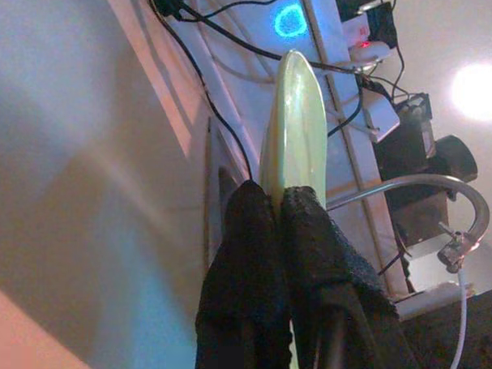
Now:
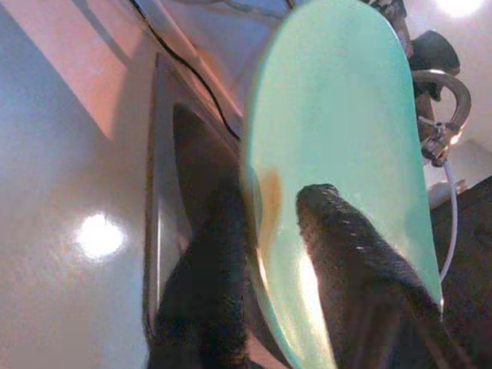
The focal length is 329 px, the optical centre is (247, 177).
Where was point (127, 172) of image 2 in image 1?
[191, 239]
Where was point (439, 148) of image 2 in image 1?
[456, 256]
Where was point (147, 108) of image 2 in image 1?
[202, 173]
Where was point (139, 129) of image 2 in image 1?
[197, 195]
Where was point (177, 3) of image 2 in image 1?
[234, 76]
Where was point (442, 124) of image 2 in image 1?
[461, 234]
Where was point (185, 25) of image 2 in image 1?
[235, 95]
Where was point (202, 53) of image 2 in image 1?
[245, 121]
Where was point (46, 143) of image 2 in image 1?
[147, 213]
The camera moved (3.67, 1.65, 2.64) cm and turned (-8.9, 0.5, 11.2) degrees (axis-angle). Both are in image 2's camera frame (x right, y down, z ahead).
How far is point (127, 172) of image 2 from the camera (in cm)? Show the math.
Same point in image 1: (191, 239)
Lens distortion: small
Corrected for the turn = (191, 239) rotated by (8.9, -0.5, -11.2) degrees = (197, 197)
Parallax in x = 197 - 127 = 70 px
Pixels from centre = 197 - 247 = -50 px
Depth = (focal length * move right - pixels from centre * move ahead) / parallax = (329 * 3.67 - (-50) * 2.64) / 70 = (1207.43 - (-132)) / 70 = 1339.43 / 70 = 19.1 cm
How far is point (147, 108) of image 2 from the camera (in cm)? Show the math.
Same point in image 1: (202, 173)
Lens distortion: small
Corrected for the turn = (202, 173) rotated by (8.9, -0.5, -11.2) degrees = (194, 131)
Parallax in x = 194 - 147 = 47 px
Pixels from centre = 194 - 247 = -53 px
Depth = (focal length * move right - pixels from centre * move ahead) / parallax = (329 * 3.67 - (-53) * 2.64) / 47 = (1207.43 - (-139.92)) / 47 = 1347.35 / 47 = 28.7 cm
